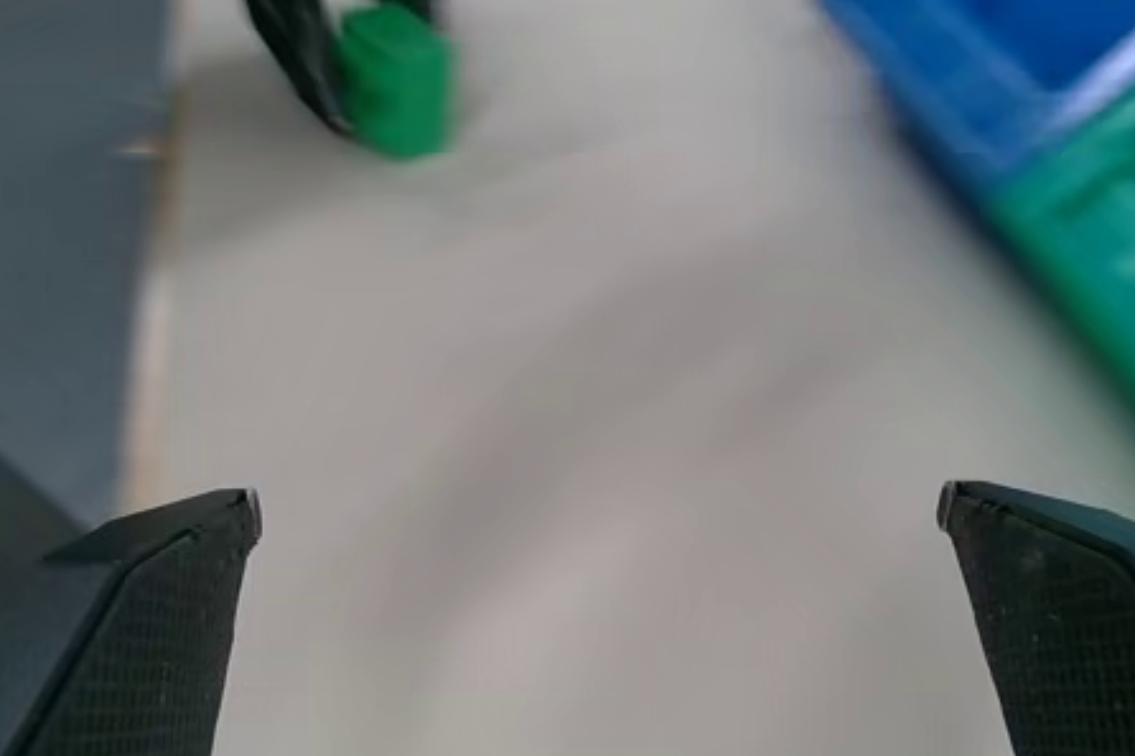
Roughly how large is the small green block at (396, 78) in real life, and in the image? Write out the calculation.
Physical span: about 4.1 cm
Edges: (396, 6), (396, 156)
Apparent span = 156 - 6 = 150 px
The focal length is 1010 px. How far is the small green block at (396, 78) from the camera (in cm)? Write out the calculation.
Distance = focal length * physical span / apparent span = 1010 * 4.1 / 150 = 27.6 cm
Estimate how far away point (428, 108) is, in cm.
27.6
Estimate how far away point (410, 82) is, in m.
0.266
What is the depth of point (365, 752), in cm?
16.3
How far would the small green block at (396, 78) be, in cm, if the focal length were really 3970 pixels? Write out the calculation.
Distance = focal length * physical span / apparent span = 3970 * 4.1 / 150 = 108.5 cm
